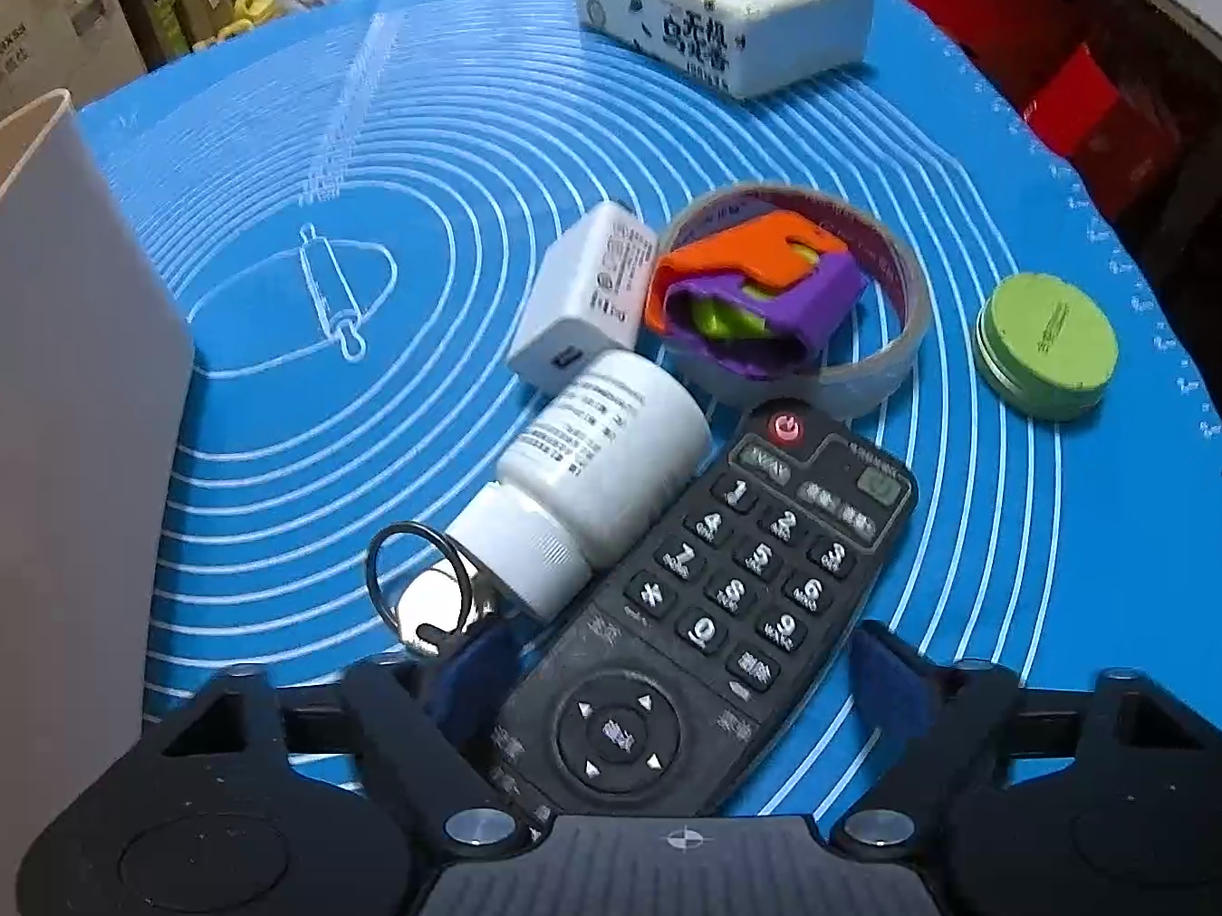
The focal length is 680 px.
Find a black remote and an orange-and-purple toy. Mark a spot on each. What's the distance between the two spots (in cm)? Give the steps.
Black remote: pixel (696, 650), depth ≈ 14.3 cm
Orange-and-purple toy: pixel (756, 294), depth ≈ 17.2 cm
Difference across the image ≈ 8.6 cm
Depth difference = 17.2 - 14.3 = 2.9 cm
Total distance = √(difference across the image² + depth difference²) = √(8.6² + 2.9²) = 9.1 cm
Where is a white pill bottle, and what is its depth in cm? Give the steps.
Position in the image: (580, 486)
Opposite edges: (491, 576), (679, 384)
Span in pixels = √((679 - 491)² + (576 - 384)²) = 269 px
Physical span ≈ 6.2 cm
Distance from the camera = focal length · physical span / span in pixels = 680 · 6.2 / 269 = 15.7 cm
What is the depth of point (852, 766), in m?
0.148
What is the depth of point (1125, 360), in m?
0.209
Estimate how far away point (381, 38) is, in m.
0.325
